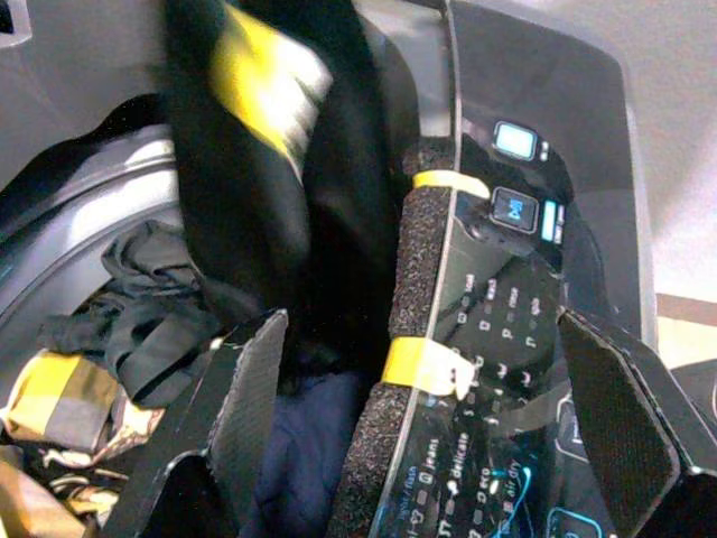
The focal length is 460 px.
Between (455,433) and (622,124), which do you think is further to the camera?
(622,124)

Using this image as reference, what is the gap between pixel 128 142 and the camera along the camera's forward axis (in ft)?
1.16

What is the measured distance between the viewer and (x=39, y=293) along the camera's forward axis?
0.33 meters

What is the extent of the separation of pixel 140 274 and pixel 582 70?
1.182ft

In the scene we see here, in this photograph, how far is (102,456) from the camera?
1.039 ft

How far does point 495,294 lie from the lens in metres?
0.19

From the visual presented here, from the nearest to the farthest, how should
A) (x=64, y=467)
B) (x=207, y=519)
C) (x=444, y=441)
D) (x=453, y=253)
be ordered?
(x=207, y=519) < (x=444, y=441) < (x=453, y=253) < (x=64, y=467)

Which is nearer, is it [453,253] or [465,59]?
[453,253]

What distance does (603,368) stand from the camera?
86mm

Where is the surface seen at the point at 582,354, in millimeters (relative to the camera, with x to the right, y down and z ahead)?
(46, 18, 95)

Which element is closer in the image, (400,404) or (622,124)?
(400,404)

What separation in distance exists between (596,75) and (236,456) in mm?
284

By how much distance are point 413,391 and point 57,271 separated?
308 millimetres

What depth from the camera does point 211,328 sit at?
35.3cm

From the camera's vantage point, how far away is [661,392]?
7.5 cm

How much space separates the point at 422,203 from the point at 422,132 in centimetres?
4.8

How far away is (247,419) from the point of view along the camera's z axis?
8.1 cm

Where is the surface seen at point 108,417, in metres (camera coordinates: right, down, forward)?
(-0.188, 0.111, 0.334)

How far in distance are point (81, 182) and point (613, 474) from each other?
0.38m

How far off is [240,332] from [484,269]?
0.407 ft

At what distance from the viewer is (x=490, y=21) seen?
0.837 feet

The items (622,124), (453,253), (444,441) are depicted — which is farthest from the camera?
(622,124)

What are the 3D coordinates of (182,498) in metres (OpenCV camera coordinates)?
(-0.026, 0.034, 0.066)
